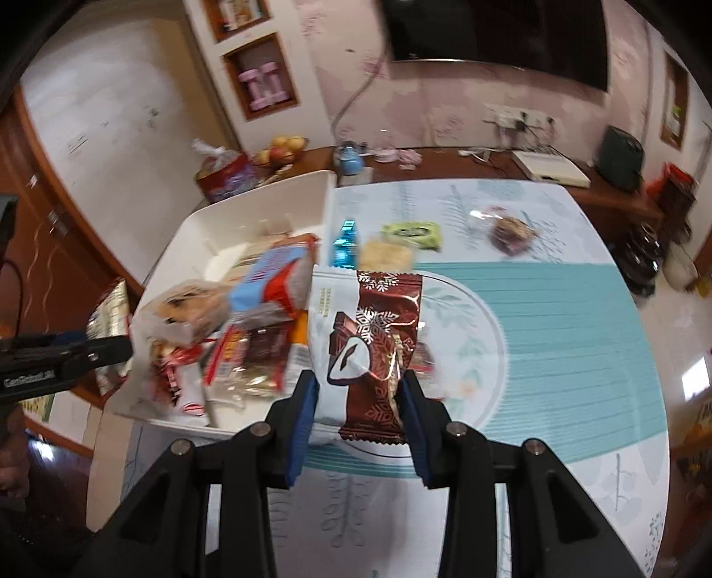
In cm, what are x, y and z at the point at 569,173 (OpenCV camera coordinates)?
(91.0, -56.7, 79.1)

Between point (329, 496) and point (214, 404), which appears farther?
point (214, 404)

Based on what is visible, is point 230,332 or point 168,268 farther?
point 168,268

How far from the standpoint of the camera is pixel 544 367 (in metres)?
0.203

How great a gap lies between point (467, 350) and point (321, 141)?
3.913ft

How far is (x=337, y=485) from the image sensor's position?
0.187 m

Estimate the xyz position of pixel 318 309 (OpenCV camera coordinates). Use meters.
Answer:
(-0.017, 0.002, 0.124)

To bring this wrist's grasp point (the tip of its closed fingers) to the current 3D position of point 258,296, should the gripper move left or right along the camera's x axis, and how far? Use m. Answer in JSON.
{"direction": "left", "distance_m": 0.080}

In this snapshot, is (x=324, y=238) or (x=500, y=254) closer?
(x=324, y=238)

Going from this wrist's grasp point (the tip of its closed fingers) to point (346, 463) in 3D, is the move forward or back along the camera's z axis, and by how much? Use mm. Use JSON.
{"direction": "forward", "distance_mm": 68}

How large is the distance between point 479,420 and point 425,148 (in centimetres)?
128.5

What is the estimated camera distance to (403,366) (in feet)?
0.365

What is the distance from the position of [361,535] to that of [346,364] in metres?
0.162

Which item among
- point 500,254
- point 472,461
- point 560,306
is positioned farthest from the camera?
point 500,254

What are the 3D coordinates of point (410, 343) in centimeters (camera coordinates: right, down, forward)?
(2.3, 1.6, 11.4)

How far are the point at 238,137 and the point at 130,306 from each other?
4.339ft

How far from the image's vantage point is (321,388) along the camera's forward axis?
0.112 metres

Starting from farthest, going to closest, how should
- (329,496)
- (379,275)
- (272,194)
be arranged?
1. (272,194)
2. (329,496)
3. (379,275)

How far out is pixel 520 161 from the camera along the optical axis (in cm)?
88.9

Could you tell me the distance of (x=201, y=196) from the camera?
1971mm

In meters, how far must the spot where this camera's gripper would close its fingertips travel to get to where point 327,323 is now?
0.033

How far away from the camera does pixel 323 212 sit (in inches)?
14.60

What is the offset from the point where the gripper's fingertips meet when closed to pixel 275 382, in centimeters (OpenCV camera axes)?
(-6.4, 2.3, 7.1)

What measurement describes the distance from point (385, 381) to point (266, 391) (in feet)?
0.468

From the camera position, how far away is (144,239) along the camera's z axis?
1462 millimetres

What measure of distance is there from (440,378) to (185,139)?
257.4cm

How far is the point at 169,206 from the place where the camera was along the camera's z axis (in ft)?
5.415
